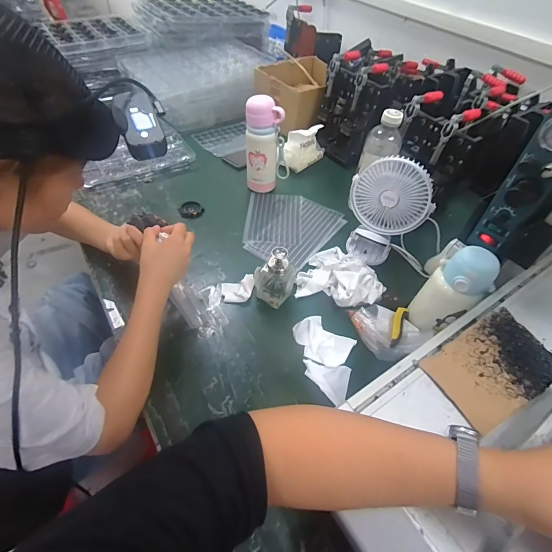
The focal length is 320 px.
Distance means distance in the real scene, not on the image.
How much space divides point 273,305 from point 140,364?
9.88 inches

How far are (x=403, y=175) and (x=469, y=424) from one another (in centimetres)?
43.6

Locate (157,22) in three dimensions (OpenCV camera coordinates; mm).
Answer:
(-396, -846, 1071)

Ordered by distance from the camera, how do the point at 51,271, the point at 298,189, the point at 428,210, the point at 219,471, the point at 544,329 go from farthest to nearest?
the point at 51,271
the point at 298,189
the point at 428,210
the point at 544,329
the point at 219,471

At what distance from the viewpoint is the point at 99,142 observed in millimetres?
377

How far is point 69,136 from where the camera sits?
0.34 m

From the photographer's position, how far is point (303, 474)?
28.1cm

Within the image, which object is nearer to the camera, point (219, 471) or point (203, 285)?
point (219, 471)

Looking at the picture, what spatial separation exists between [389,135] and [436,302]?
1.209 feet

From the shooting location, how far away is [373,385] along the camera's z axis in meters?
0.37

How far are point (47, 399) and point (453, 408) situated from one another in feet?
1.50

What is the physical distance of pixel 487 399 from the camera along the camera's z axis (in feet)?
1.19

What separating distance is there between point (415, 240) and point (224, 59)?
2.980ft

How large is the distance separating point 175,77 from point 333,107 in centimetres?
50.3

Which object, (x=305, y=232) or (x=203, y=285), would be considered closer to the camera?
(x=203, y=285)

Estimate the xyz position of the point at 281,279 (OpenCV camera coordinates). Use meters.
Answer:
(0.010, 0.007, 0.569)

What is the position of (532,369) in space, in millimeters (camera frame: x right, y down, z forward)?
(307, 112, 384)

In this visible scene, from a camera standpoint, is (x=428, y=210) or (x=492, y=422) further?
(x=428, y=210)

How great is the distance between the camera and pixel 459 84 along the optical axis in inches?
35.55

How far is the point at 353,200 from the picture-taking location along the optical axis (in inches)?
26.48

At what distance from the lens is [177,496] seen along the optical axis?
9.01 inches

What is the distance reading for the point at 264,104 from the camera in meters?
0.69

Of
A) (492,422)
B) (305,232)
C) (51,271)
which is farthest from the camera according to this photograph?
(51,271)
